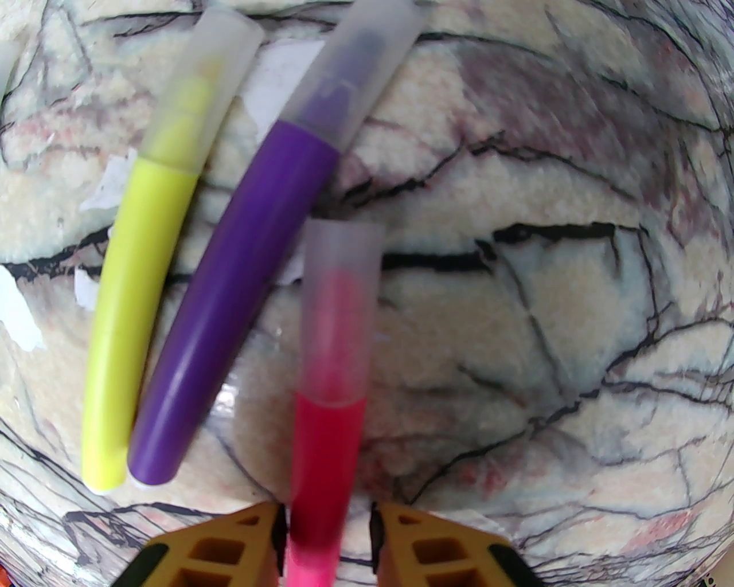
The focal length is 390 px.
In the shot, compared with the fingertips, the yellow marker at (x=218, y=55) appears higher.
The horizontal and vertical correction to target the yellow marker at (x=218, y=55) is 1.1 inches to the left and 3.9 inches up.
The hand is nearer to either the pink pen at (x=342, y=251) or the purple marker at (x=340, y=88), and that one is the pink pen.
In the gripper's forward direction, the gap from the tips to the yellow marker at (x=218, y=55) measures 1.1 inches.
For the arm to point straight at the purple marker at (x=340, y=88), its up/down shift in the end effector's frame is 3.5 inches up.
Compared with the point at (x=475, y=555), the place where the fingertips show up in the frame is higher.
